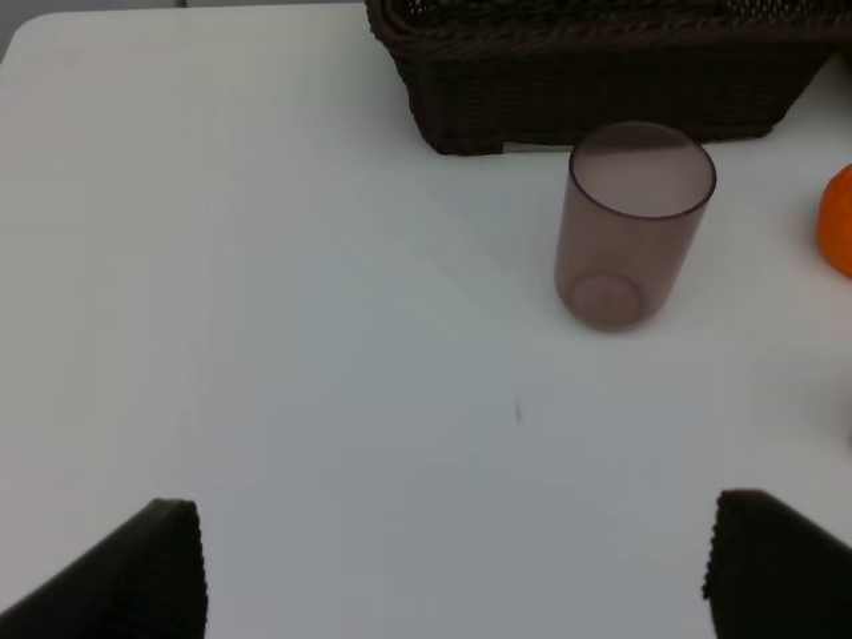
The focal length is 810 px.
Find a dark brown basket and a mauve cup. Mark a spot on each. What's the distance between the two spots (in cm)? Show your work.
Dark brown basket: at (599, 93), depth ≈ 49.3 cm
Mauve cup: at (634, 225), depth ≈ 37.5 cm
Offset across the image ≈ 9.3 cm
Depth offset = 49.3 − 37.5 = 11.8 cm
Total distance = √(offset across the image² + depth offset²) = √(9.3² + 11.8²) = 15.0 cm
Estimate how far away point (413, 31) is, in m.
0.449
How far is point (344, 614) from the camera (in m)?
0.354
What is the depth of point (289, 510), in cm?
38.6
